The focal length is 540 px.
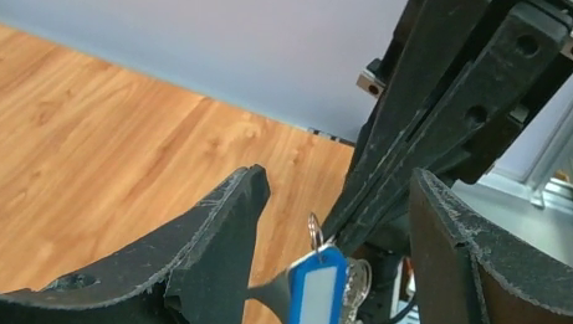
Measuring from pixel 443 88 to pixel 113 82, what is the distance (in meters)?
0.723

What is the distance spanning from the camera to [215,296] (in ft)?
0.328

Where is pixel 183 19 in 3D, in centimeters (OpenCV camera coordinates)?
(-16.6, -23.3, 87.5)

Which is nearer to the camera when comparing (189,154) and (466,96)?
(466,96)

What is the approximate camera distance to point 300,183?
2.507 feet

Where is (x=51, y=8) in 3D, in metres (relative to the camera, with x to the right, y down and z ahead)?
(-0.397, -0.263, 0.931)

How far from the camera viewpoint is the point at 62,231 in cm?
62.5

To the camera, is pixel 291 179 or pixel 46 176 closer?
pixel 46 176

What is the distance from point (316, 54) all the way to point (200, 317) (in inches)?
30.93

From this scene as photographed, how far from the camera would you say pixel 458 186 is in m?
0.835

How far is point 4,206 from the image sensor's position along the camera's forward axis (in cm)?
63.4

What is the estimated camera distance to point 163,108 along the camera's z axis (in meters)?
0.824

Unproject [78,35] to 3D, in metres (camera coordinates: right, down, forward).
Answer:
(-0.357, -0.221, 0.948)

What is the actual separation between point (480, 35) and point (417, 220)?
0.095m

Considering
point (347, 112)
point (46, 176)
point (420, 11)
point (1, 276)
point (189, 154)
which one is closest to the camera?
point (420, 11)

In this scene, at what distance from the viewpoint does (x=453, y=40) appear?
19.1 centimetres

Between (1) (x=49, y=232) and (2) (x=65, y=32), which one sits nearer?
(1) (x=49, y=232)

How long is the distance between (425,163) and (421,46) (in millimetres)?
45

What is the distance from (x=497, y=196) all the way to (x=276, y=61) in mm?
419

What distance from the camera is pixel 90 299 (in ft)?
0.216

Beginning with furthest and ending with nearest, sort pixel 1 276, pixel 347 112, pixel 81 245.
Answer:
pixel 347 112, pixel 81 245, pixel 1 276

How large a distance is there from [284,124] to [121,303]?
31.32 inches

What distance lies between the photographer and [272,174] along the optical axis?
30.21 inches
